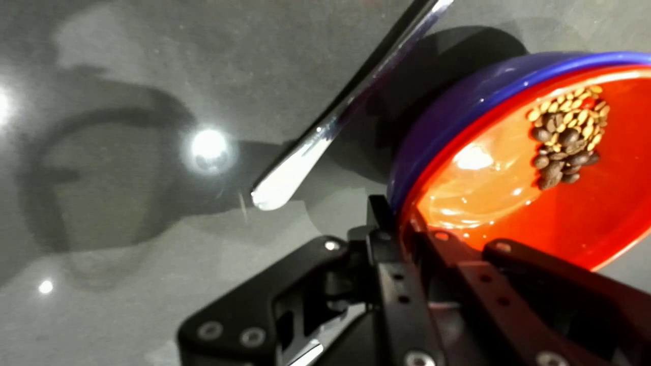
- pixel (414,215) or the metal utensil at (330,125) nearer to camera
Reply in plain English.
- Measured from the camera, the closer of pixel (414,215) and the metal utensil at (330,125) is pixel (414,215).
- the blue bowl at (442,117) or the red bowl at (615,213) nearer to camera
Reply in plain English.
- Measured from the camera, the closer of the blue bowl at (442,117) and the red bowl at (615,213) is the blue bowl.
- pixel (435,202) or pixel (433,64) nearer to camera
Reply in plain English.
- Measured from the camera, the closer of pixel (435,202) and pixel (433,64) is pixel (433,64).
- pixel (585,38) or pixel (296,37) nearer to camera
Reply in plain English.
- Measured from the camera, the closer of pixel (585,38) and pixel (296,37) is pixel (296,37).
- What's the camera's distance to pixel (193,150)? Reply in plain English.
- The camera is separated from pixel (193,150) by 0.157 metres.
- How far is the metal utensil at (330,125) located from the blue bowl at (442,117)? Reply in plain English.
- A straight line from the metal utensil at (330,125) to the blue bowl at (442,117) would be 0.053 metres long.
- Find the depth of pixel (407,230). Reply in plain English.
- The z-distance from the camera to pixel (407,230) is 0.146 metres.
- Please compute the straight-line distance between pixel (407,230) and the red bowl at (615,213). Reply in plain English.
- The distance separating pixel (407,230) and the red bowl at (615,213) is roughly 0.112 metres.
